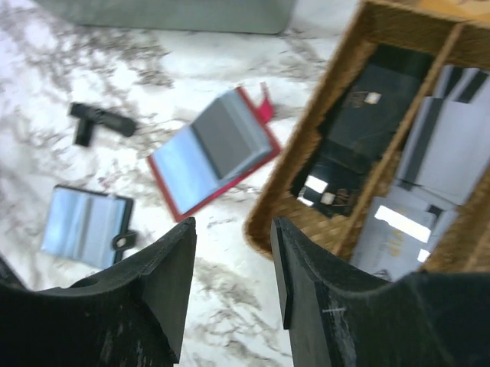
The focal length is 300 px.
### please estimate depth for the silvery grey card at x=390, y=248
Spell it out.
twenty-eight centimetres

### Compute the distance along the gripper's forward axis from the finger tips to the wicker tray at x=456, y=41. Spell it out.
eighteen centimetres

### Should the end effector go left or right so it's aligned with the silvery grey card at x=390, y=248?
right

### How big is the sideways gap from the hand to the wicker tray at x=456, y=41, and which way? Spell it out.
right nineteen centimetres

